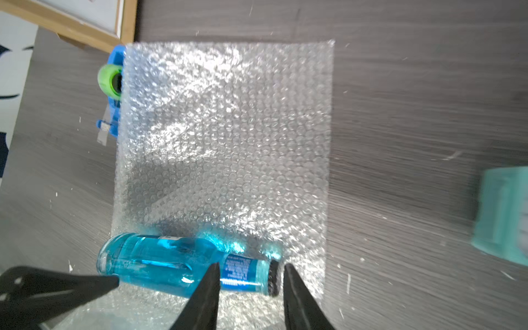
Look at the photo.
How deep is the bottle at (159,260) relative to the fingertips, in the gripper's pointing direction? Answer in centimeters. 7.1 cm forward.
Sideways, where's the bottle at (159,260) compared to the fingertips? Answer in centimeters. About 10.4 cm to the left.
